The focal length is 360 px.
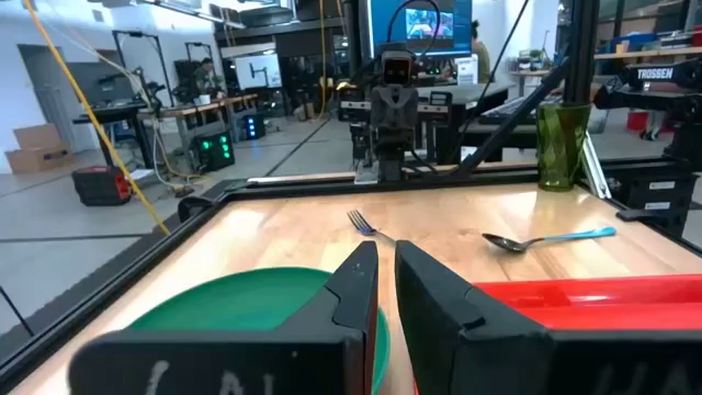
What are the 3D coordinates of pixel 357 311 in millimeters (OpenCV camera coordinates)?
(1, 20, 65)

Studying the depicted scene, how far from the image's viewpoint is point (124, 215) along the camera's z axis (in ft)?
11.211

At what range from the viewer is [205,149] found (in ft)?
14.172

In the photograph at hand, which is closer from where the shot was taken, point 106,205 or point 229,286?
point 229,286

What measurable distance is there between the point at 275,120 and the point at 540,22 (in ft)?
12.089

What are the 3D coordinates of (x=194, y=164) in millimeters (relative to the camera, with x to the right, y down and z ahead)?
(-1971, -456, 4382)

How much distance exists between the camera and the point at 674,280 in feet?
1.155

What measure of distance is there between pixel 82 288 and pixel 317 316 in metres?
2.777

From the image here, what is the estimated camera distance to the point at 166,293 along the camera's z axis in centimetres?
45.7

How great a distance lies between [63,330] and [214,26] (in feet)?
18.621

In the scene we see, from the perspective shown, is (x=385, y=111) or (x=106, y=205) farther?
(x=106, y=205)

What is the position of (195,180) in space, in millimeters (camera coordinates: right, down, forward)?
(-1796, -232, 4020)

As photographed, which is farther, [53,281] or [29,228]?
[29,228]

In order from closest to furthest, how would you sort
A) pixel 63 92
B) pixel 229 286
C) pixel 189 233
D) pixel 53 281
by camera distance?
pixel 229 286 → pixel 189 233 → pixel 53 281 → pixel 63 92

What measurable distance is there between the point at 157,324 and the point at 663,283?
507mm

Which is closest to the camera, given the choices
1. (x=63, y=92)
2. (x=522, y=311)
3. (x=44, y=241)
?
(x=522, y=311)

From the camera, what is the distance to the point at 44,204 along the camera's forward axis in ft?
13.104

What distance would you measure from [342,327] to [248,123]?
5.388 metres

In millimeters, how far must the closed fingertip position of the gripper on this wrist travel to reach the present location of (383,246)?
418

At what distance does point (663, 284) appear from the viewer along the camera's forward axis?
35.2 centimetres

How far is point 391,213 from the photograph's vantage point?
0.641 metres

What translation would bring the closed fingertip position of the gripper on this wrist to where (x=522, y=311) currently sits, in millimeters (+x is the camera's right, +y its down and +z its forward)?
(159, 91, 245)

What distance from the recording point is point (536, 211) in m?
0.583

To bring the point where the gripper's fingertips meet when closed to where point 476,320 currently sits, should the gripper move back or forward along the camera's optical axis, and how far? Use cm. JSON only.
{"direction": "back", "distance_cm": 5.0}

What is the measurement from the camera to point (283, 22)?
192.06 inches

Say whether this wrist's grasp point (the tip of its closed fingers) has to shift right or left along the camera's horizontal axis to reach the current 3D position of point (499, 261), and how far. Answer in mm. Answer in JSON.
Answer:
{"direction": "right", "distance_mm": 175}

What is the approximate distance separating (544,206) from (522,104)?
0.215 meters
